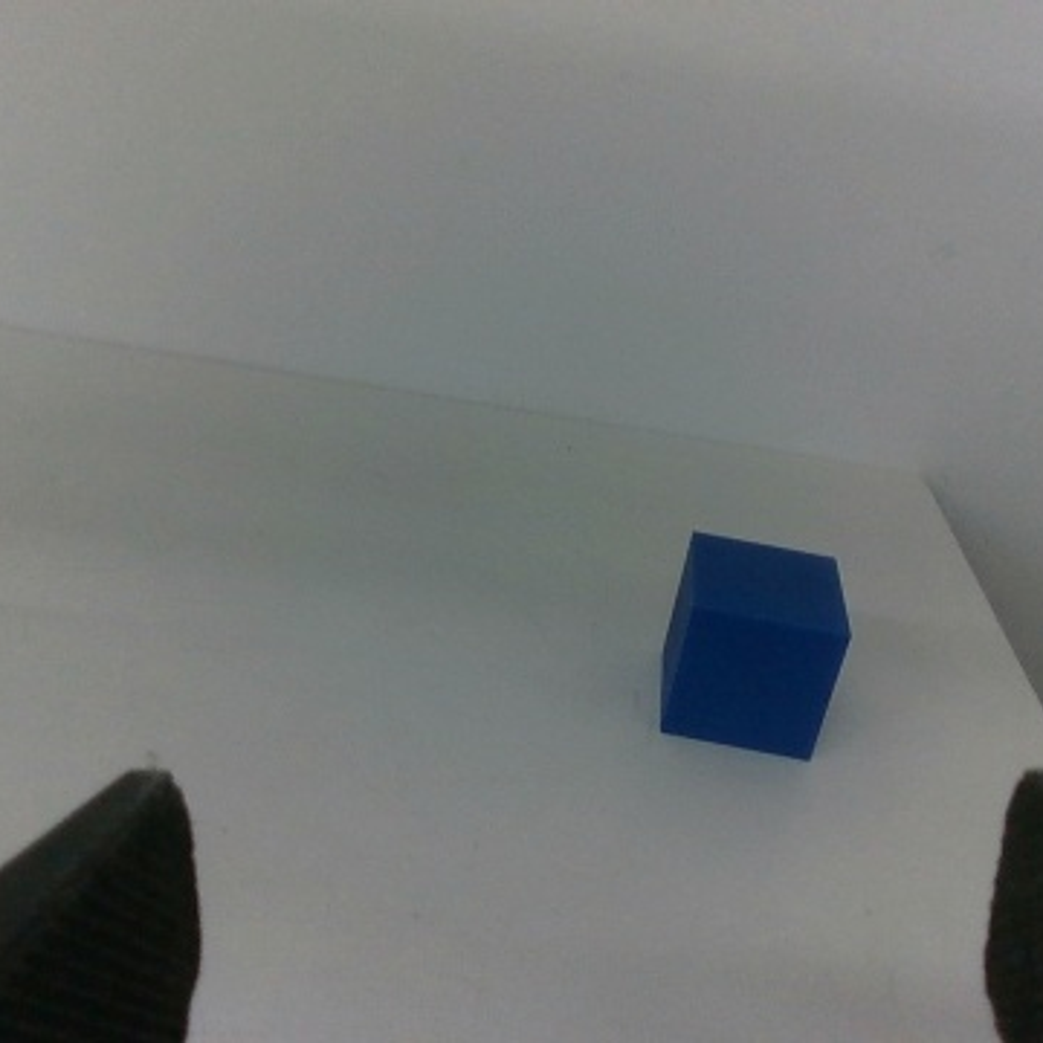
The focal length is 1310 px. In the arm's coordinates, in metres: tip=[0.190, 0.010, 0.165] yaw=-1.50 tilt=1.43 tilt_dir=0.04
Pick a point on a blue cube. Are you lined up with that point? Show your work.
Blue cube: pixel (754, 647)
Spot straight below the gripper: below the image
Gap right in the image ~ 0.088 m
Gap up in the image ~ 0.245 m
Image right, in the arm's axes = (cos(yaw), sin(yaw)) = (cos(-1.50), sin(-1.50)) = (0.071, -0.997)
Image up, in the arm's axes = (-sin(yaw), cos(yaw)) = (0.997, 0.071)
Move = gap right * image right + gap up * image up = 0.088 * (0.071, -0.997) + 0.245 * (0.997, 0.071) = (0.251, -0.070) m
Target = tip + move = (0.190, 0.010) + (0.251, -0.070) = (0.441, -0.060) m
Distance to move = sqrt(0.251**2 + (-0.070)**2) = 0.261 m
Lined up (within 0.02 m)? 0.261 >= 0.02, so no
